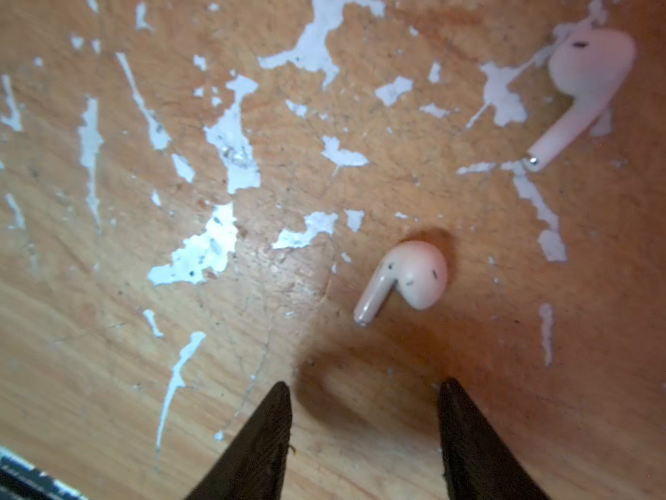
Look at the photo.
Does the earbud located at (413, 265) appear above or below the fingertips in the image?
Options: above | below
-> above
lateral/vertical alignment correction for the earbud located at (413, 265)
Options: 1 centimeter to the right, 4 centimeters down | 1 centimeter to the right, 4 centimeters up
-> 1 centimeter to the right, 4 centimeters up
